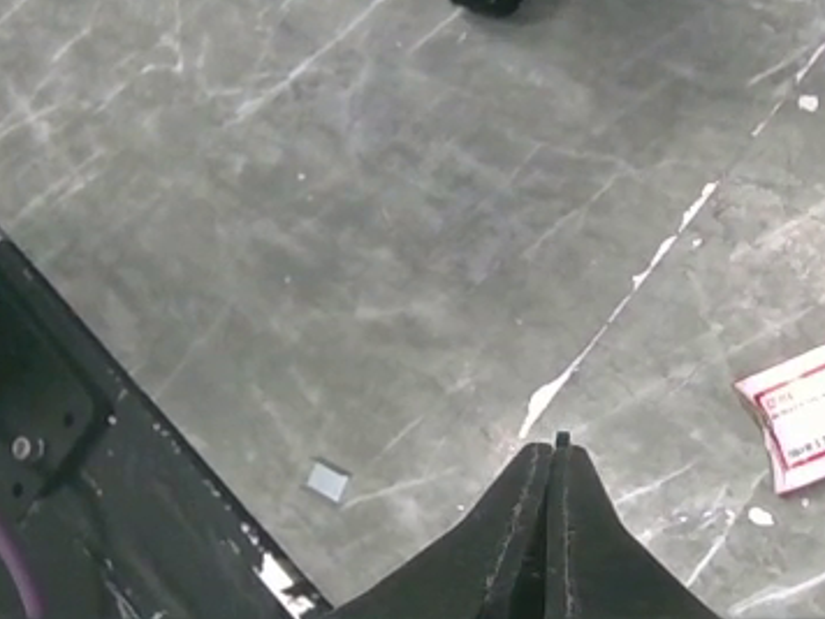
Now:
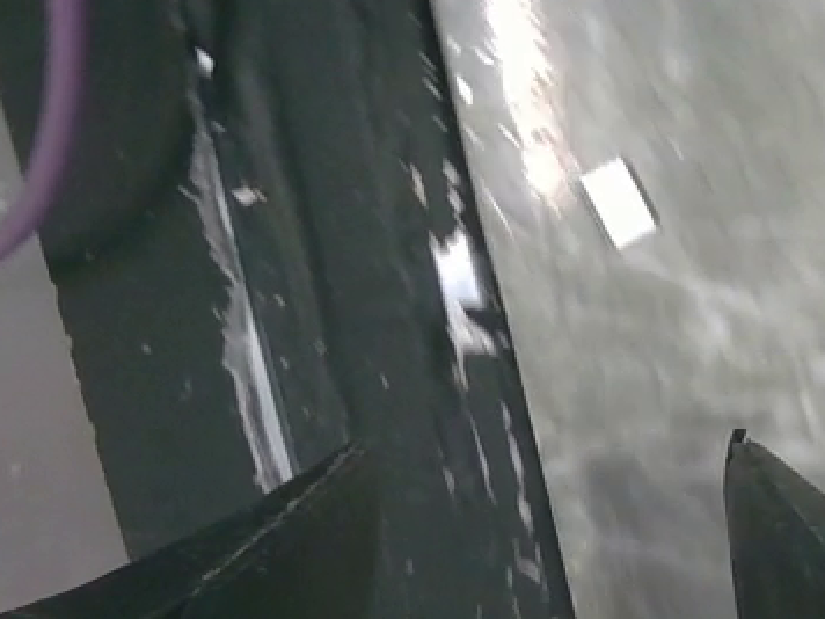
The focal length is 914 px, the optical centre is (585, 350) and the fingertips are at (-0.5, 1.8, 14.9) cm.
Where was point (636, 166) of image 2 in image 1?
[324, 457]
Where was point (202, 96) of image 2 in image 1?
[113, 581]
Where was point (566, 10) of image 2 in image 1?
[254, 411]
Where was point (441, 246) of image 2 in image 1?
[260, 569]
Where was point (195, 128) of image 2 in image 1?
[116, 598]
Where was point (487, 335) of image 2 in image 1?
[306, 598]
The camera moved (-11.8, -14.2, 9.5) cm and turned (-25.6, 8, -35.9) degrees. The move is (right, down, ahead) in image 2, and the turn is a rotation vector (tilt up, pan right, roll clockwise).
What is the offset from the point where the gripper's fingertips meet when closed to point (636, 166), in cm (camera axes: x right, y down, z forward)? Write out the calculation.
In image 1: (324, 457)
Lens distortion: small
Corrected for the turn = (324, 457) rotated by (25.6, -8, 35.9) degrees = (276, -192)
Shift in x = 276 - 636 = -360 px
Pixels from centre = 276 - 585 = -309 px
Depth = (focal length * move right - pixels from centre * move ahead) / shift = (914 * (-11.8) - (-309) * 9.5) / (-360) = (-10785.2 - (-2935.5)) / (-360) = -7849.7 / (-360) = 21.8 cm
Right of the camera = (x - centre x) * depth / focal length = (636 - 585) * 21.8 / 914 = 1.2 cm
Down from the camera = (y - centre y) * depth / focal length = (166 - 350) * 21.8 / 914 = -4.4 cm
From the fingertips = (right, down, depth) - fingertips = (1.2, -4.4, 21.8) - (-0.5, 1.8, 14.9) = (1.7, -6.2, 6.9) cm
Between the fingers? no
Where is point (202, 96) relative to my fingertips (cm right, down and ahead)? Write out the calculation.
In image 1: (113, 581)
Lens distortion: small
Corrected for the turn = (113, 581) rotated by (25.6, -8, 35.9) degrees = (-13, -227)
Shift in y = -227 - 96 = -323 px
Pixels from centre = -227 - 350 = -577 px
Depth = (focal length * move down - pixels from centre * move ahead) / shift = (914 * (-14.2) - (-577) * 9.5) / (-323) = (-12978.8 - (-5481.5)) / (-323) = -7497.3 / (-323) = 23.2 cm
Right of the camera = (x - centre x) * depth / focal length = (202 - 585) * 23.2 / 914 = -9.7 cm
Down from the camera = (y - centre y) * depth / focal length = (96 - 350) * 23.2 / 914 = -6.4 cm
From the fingertips = (right, down, depth) - fingertips = (-9.7, -6.4, 23.2) - (-0.5, 1.8, 14.9) = (-9.2, -8.2, 8.3) cm
Between the fingers? no
